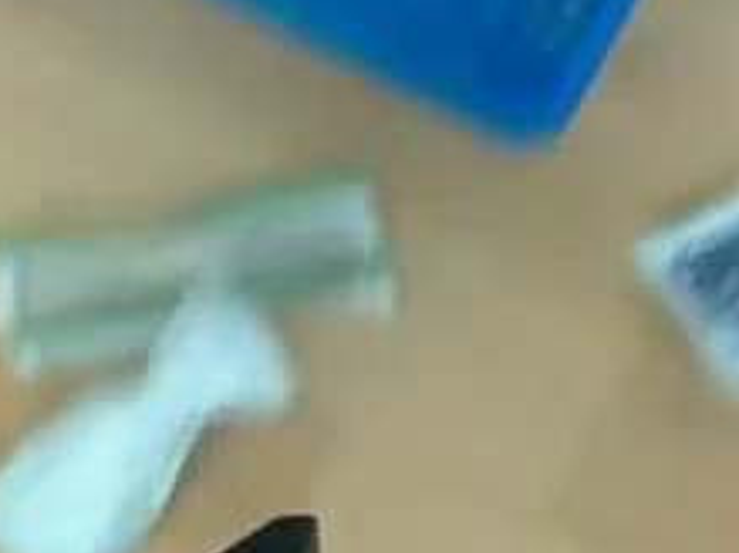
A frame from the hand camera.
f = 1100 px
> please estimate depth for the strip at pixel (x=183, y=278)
About 24.6 centimeters
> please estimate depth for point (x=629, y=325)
About 24.3 centimeters
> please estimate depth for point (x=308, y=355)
About 24.7 centimeters
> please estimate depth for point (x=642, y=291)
About 24.2 centimeters
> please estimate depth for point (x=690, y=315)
About 24.2 centimeters
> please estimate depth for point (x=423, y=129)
About 24.0 centimeters
